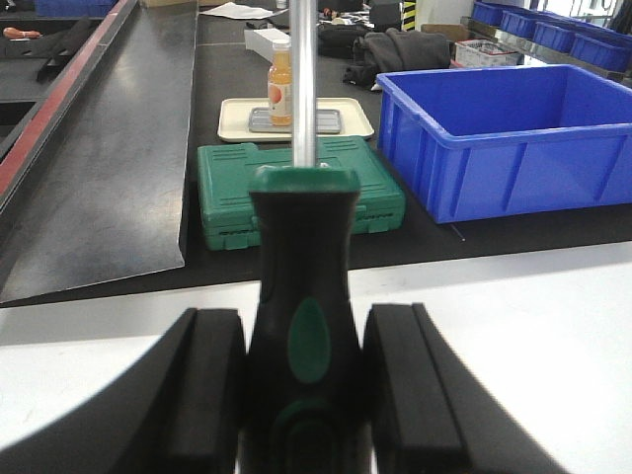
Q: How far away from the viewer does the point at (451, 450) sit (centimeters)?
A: 6.9 cm
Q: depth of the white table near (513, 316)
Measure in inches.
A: 29.2 in
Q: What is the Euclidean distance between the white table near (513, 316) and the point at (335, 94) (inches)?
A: 35.0 in
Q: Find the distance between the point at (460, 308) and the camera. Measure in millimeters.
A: 752 mm
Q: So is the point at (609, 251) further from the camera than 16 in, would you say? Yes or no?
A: Yes
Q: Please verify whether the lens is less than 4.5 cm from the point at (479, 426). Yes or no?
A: No
